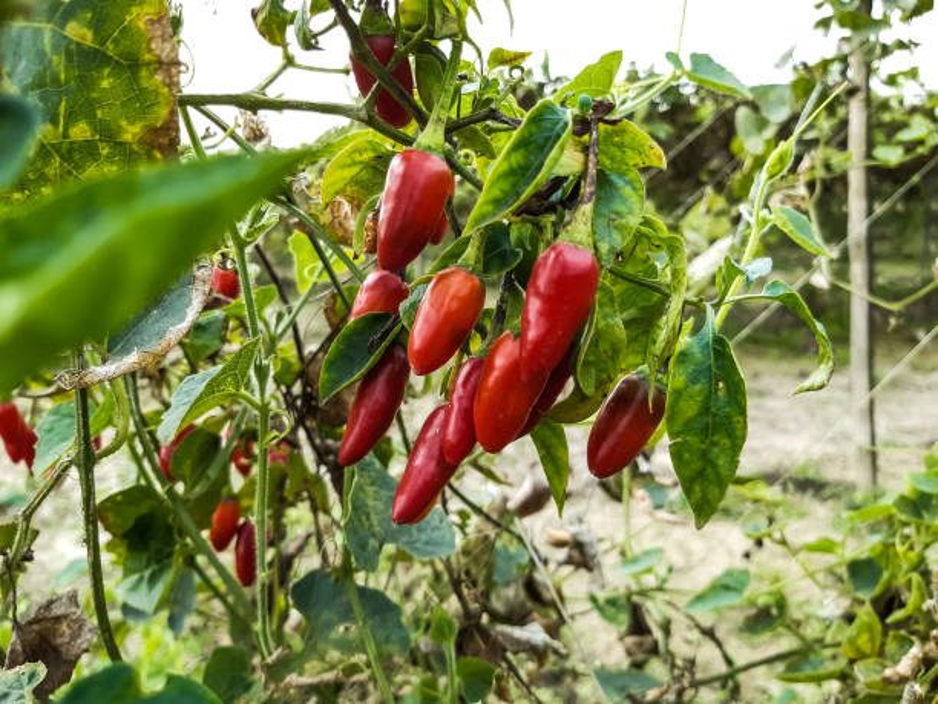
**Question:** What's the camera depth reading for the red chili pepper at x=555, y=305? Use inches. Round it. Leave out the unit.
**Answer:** 19

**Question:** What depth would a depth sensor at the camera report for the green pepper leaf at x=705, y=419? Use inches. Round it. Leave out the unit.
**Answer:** 21

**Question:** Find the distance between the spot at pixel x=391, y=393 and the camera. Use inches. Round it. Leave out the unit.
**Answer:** 23

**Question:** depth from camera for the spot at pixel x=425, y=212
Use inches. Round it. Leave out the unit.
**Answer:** 20

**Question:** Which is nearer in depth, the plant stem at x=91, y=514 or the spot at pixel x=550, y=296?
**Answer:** spot at pixel x=550, y=296

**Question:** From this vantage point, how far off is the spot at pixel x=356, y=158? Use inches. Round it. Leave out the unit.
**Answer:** 23

